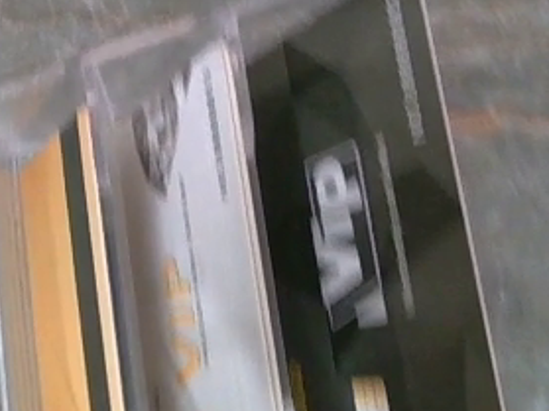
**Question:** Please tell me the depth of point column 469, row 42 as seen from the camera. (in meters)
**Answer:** around 0.192 m

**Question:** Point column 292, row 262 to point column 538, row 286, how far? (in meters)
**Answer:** around 0.064 m

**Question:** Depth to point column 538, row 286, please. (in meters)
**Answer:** around 0.181 m

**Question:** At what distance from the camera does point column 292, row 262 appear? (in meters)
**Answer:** around 0.152 m

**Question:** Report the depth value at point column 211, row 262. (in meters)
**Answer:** around 0.150 m

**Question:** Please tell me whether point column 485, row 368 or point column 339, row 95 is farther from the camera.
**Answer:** point column 339, row 95

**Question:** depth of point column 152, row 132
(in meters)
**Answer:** around 0.165 m

